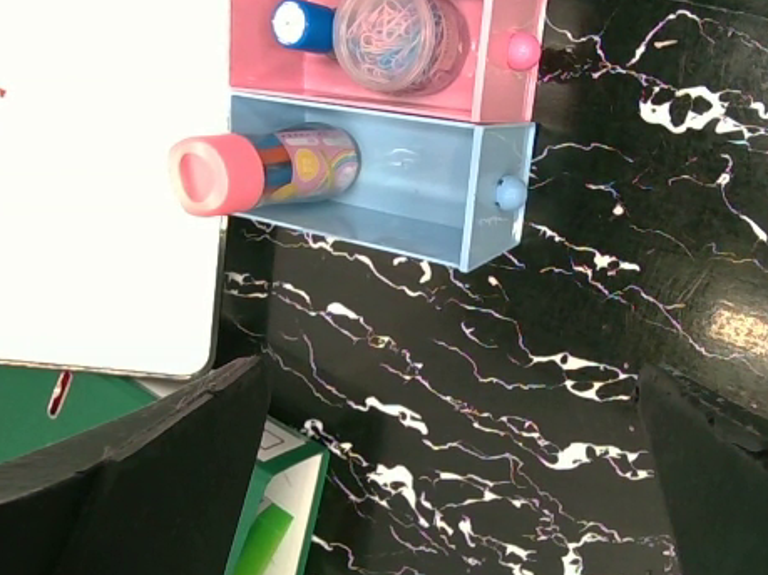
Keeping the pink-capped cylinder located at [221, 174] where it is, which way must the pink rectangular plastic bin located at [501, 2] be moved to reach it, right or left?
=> left
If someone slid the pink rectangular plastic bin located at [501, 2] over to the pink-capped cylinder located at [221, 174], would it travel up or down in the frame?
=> down
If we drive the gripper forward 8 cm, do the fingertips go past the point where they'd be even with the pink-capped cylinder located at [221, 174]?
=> no
